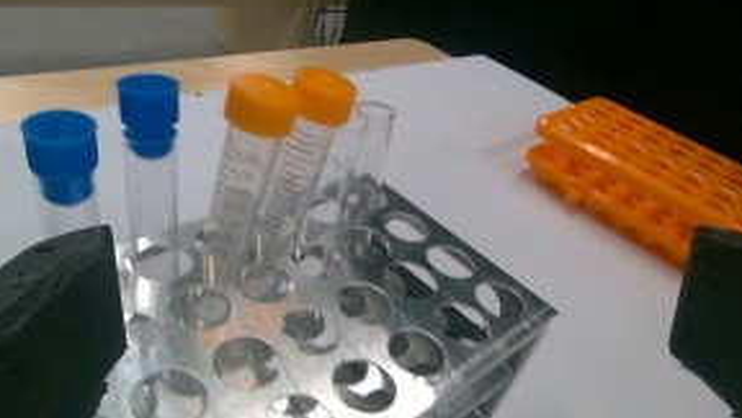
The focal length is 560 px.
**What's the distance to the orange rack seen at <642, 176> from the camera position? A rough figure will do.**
That's 38 cm.

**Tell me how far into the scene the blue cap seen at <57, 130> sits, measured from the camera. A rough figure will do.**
Close to 13 cm.

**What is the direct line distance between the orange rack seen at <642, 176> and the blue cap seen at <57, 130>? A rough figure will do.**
They're about 38 cm apart.

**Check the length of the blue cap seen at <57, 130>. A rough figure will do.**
My estimate is 2 cm.

